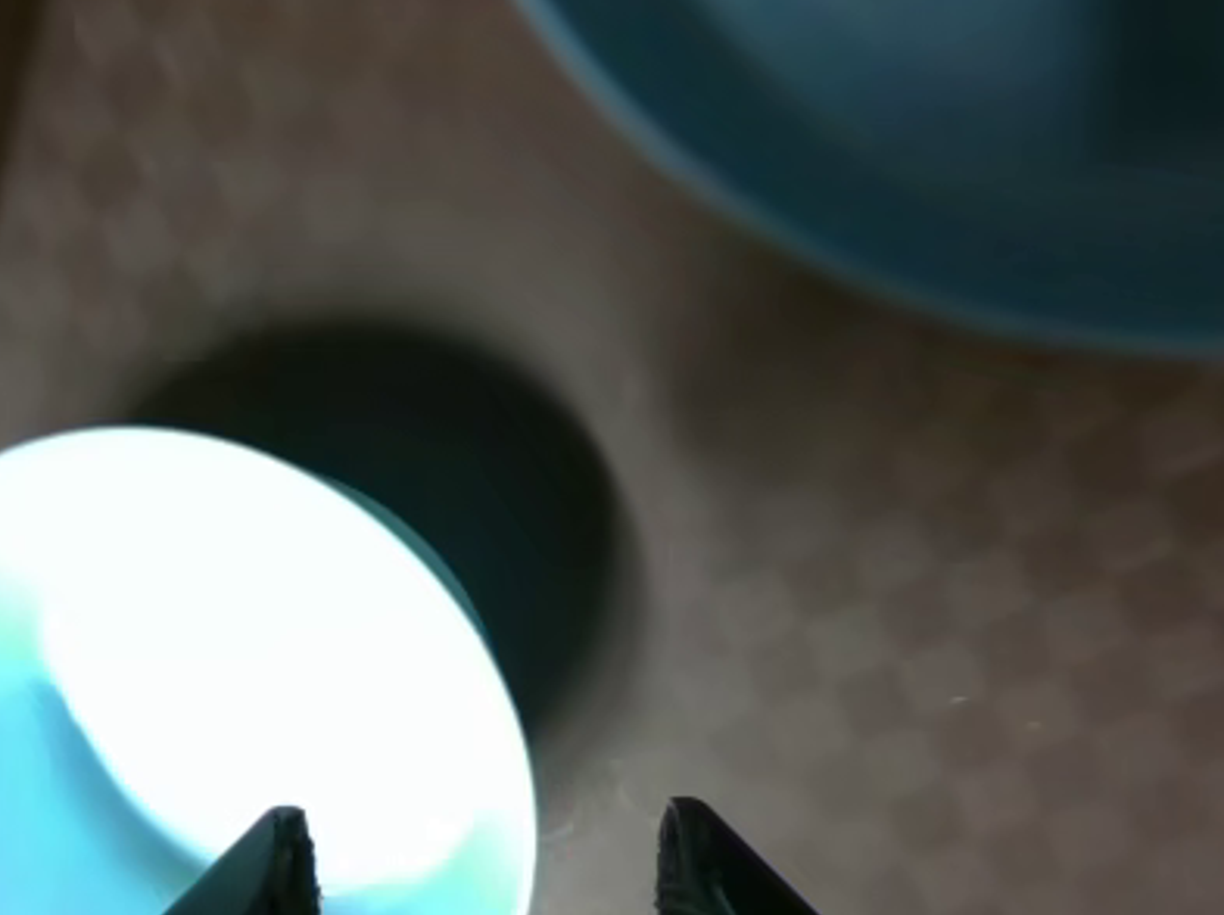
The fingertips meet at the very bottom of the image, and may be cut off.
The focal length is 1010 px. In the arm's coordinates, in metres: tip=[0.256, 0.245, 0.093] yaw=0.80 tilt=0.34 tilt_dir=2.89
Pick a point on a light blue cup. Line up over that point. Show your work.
Light blue cup: pixel (14, 869)
Where the gripper would land: (528, 707)
Error right in the image ≈ -0.100 m
Error up in the image ≈ -0.045 m
Image right, in the arm's axes = (cos(yaw), sin(yaw)) = (cos(0.80), sin(0.80)) = (0.697, 0.717)
Image up, in the arm's axes = (-sin(yaw), cos(yaw)) = (-0.717, 0.697)
Move = error right * image right + error up * image up = -0.100 * (0.697, 0.717) + (-0.045) * (-0.717, 0.697) = (-0.037, -0.103) m
Target = tip + move = (0.256, 0.245) + (-0.037, -0.103) = (0.219, 0.142) m
Length of the move = sqrt((-0.037)^2 + (-0.103)^2) = 0.109 m
Lined up before moving (within 0.02 m)? 0.109 >= 0.02, so no
